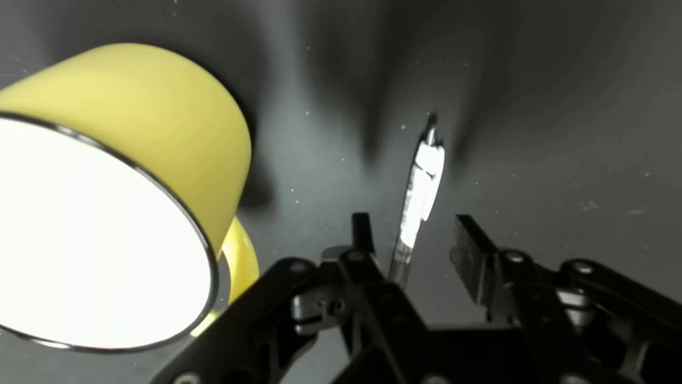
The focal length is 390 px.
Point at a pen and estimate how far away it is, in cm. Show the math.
Position in the image: (418, 197)
Edges: (405, 197), (433, 204)
Apparent size = sqrt((433 - 405)^2 + (204 - 197)^2) = 29 px
Physical size: about 1.6 cm
Distance from the camera = focal length * physical size / apparent size = 390 * 1.6 / 29 = 21.5 cm
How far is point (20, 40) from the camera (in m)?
0.17
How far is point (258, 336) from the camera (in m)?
0.09
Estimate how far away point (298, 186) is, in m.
0.21
